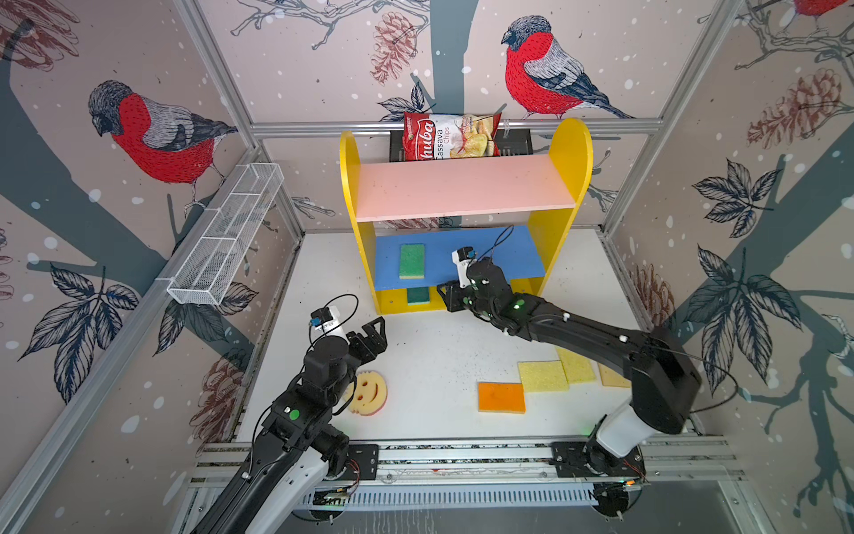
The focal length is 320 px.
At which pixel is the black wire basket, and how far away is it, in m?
(512, 140), 0.950 m
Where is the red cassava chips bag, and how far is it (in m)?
(427, 137), 0.883 m
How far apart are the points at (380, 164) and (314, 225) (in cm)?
56.2
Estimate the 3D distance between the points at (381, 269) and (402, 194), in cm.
28.2
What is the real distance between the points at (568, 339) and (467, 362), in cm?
41.7
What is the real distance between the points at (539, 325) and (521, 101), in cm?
66.4
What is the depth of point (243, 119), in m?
0.903
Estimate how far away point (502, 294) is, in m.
0.642
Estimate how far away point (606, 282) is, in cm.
108.1
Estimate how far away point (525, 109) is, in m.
0.941
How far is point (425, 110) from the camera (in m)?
0.943
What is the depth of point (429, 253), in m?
0.973
